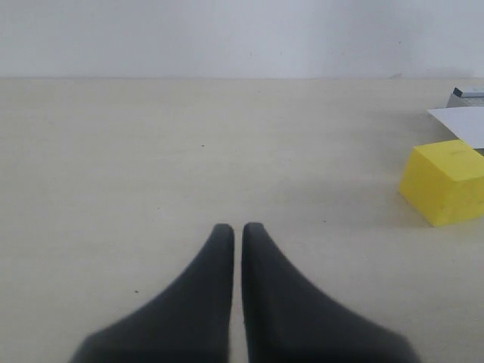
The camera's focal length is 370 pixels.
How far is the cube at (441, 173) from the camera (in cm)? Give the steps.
Real span ~ 8.6 cm
Edges: (441, 142), (441, 225)
Span in pixels = 225 - 142 = 83 px
Distance from the camera = focal length * real span / span in pixels = 370 * 8.6 / 83 = 38.3 cm
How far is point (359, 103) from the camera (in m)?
0.613
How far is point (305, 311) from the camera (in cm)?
6.8
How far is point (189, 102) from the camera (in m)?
0.597
